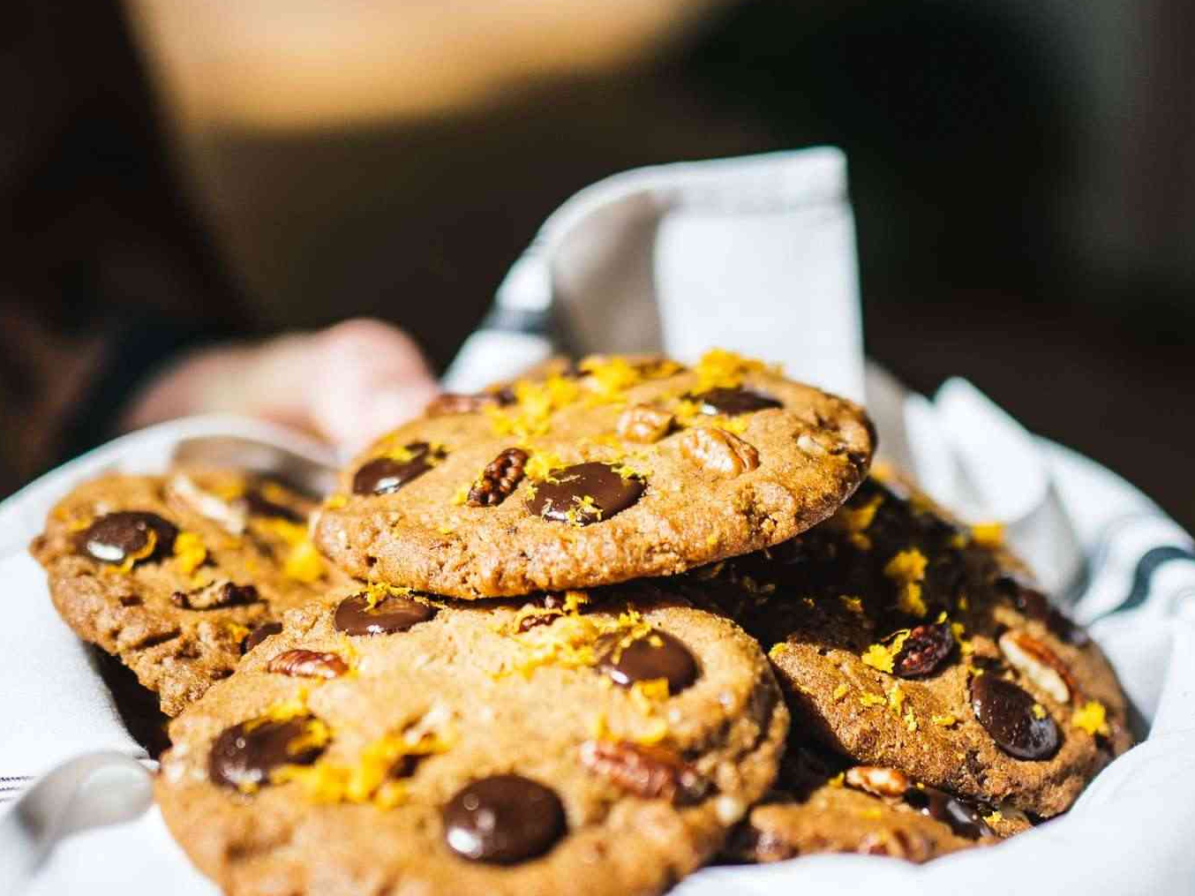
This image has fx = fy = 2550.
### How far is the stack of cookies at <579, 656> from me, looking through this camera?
Around 416 millimetres.

